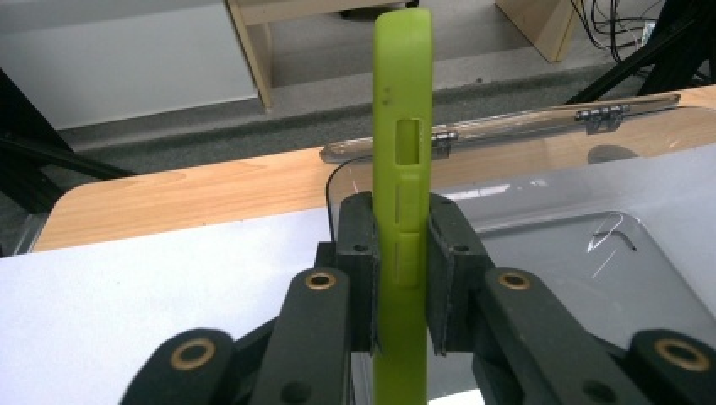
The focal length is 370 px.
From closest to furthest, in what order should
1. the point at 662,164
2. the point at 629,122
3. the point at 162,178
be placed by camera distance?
the point at 629,122 < the point at 662,164 < the point at 162,178

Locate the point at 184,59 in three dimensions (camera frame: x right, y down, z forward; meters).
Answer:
(-0.584, -0.480, 1.229)

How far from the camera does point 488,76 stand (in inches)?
59.31

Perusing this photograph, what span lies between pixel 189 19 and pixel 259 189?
40.82 inches

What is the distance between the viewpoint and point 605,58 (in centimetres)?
153.9

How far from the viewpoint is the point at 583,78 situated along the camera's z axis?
1464mm

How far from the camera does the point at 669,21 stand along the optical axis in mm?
1138

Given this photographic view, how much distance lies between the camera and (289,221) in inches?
12.04

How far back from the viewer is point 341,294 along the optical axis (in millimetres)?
68

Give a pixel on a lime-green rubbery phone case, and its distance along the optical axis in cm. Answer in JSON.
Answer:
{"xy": [402, 127], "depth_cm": 8.9}

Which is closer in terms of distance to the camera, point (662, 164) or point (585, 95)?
point (662, 164)

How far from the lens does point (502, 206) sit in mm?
294

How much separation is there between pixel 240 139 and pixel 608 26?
5.414 feet

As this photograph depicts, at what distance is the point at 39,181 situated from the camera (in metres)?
1.252

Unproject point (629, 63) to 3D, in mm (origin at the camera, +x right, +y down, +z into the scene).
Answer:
(909, -463, 1213)

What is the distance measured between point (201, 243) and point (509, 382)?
11.05 inches

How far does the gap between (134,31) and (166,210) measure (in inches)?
42.18
